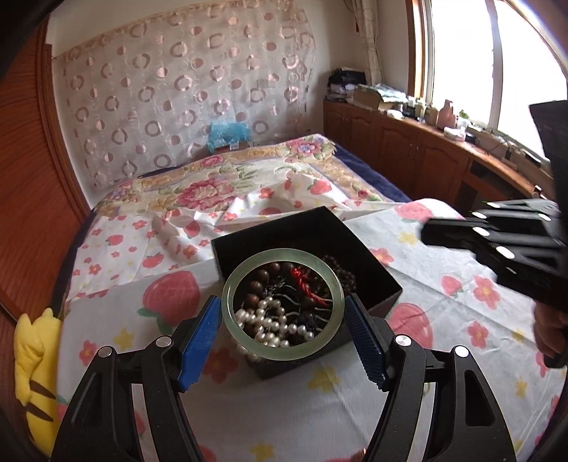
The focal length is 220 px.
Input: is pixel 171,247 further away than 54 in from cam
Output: no
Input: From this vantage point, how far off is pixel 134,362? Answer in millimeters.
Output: 60
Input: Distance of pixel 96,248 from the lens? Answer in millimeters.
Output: 590
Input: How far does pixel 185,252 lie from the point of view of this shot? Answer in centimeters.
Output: 59.8
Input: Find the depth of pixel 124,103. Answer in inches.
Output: 44.9
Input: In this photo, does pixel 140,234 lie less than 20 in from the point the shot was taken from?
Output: no
